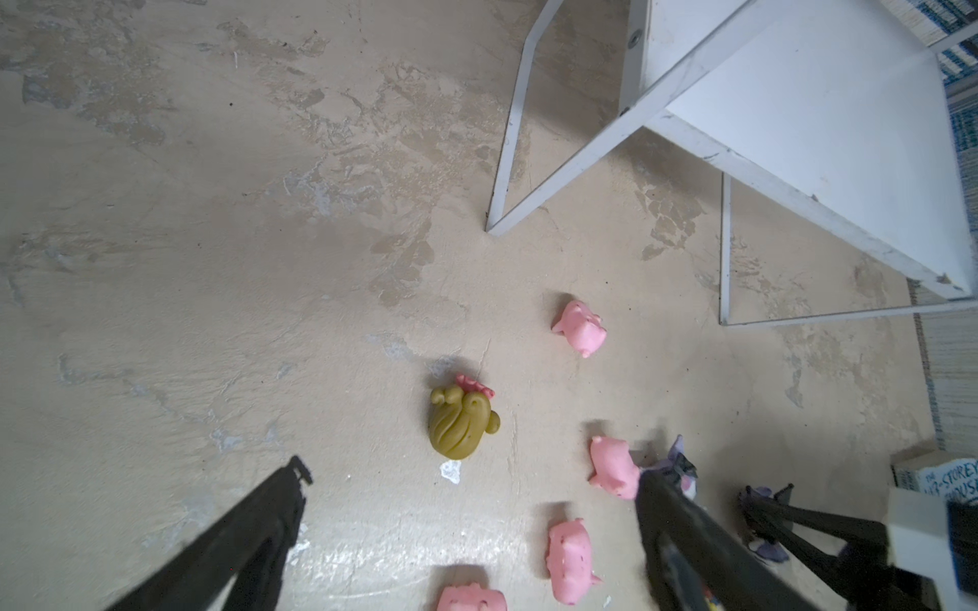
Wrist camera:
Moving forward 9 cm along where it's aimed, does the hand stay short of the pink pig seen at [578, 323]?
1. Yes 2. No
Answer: 1. Yes
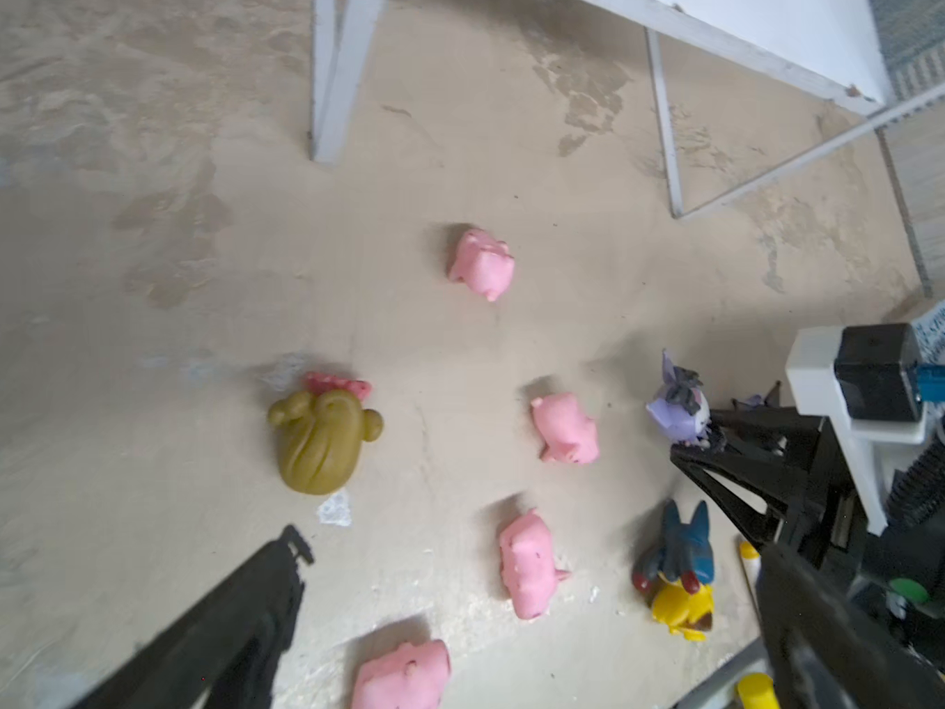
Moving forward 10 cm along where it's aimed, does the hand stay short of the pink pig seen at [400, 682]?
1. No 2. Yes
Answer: 1. No
